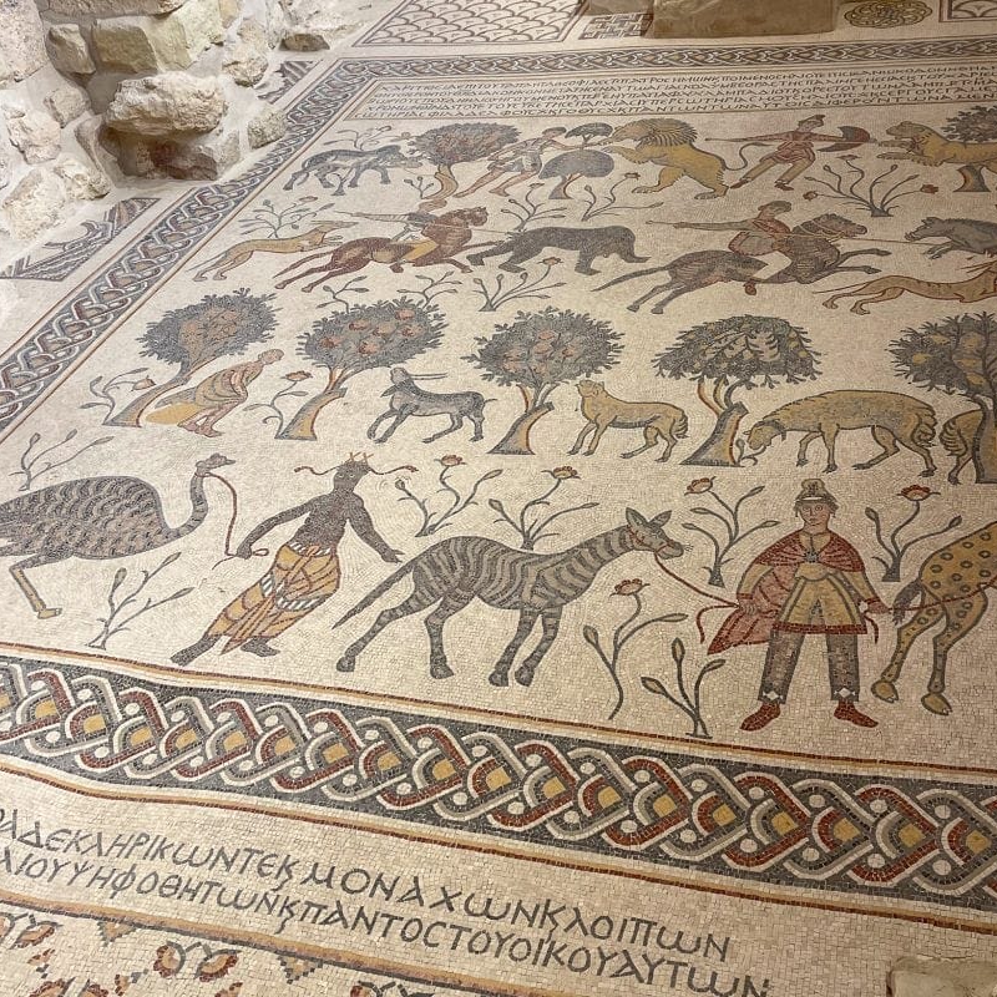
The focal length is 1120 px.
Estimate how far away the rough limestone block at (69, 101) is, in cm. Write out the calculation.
Edge pixels: (50, 86), (74, 120)
Actual span ≈ 13.7 cm
Apparent span = √((74 − 50)² + (120 − 86)²) = 42 px
Distance from the camera = focal length × actual span / apparent span = 1120 × 13.7 / 42 = 365.3 cm
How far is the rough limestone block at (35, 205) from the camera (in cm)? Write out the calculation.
Edge pixels: (60, 180), (8, 235)
Actual span ≈ 24.2 cm
Apparent span = √((60 − 8)² + (235 − 180)²) = 76 px
Distance from the camera = focal length × actual span / apparent span = 1120 × 24.2 / 76 = 356.6 cm
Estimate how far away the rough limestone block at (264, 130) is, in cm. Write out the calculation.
Edge pixels: (265, 105), (265, 146)
Actual span ≈ 15.2 cm
Apparent span = 146 − 105 = 41 px
Distance from the camera = focal length × actual span / apparent span = 1120 × 15.2 / 41 = 415.2 cm
